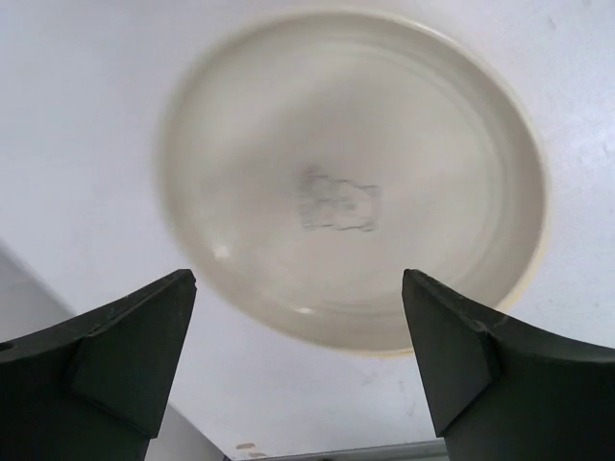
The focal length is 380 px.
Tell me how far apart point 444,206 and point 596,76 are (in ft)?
0.297

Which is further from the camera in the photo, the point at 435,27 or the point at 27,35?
the point at 27,35

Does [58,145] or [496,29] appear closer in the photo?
[496,29]

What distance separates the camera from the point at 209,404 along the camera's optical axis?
414mm

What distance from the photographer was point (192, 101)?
0.232 meters

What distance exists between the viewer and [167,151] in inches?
10.10

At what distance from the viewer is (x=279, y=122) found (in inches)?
8.53

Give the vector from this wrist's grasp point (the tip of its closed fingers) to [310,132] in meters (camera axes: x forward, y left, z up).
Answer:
(0.067, -0.006, 0.076)

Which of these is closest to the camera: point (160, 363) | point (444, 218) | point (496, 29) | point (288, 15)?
point (160, 363)

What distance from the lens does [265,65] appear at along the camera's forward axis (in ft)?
0.637

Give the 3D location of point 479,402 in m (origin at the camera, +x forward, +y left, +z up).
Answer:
(0.080, -0.037, -0.036)

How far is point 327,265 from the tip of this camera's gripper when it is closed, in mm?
113

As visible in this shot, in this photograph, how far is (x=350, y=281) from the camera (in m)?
0.261

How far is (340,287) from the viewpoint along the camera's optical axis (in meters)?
0.263

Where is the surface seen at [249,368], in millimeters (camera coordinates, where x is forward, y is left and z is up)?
(358, 58, -126)

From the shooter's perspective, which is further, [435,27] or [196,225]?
[196,225]

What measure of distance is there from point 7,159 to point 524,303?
1.329 feet

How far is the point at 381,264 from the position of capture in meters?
0.248

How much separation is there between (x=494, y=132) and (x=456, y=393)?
0.142 metres

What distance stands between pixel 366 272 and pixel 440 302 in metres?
0.150

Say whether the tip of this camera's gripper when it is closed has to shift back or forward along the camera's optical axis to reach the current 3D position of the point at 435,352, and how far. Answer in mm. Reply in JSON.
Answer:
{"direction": "back", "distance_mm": 40}

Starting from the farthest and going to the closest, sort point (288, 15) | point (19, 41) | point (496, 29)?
1. point (19, 41)
2. point (288, 15)
3. point (496, 29)

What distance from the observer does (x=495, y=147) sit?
191 mm

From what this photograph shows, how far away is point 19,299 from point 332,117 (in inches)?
16.74

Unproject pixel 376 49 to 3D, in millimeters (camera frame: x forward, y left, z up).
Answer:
(181, -32, 90)

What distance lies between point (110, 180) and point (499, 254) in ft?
0.898

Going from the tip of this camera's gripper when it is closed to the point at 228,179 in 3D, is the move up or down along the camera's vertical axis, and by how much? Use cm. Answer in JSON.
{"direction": "up", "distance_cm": 5.2}
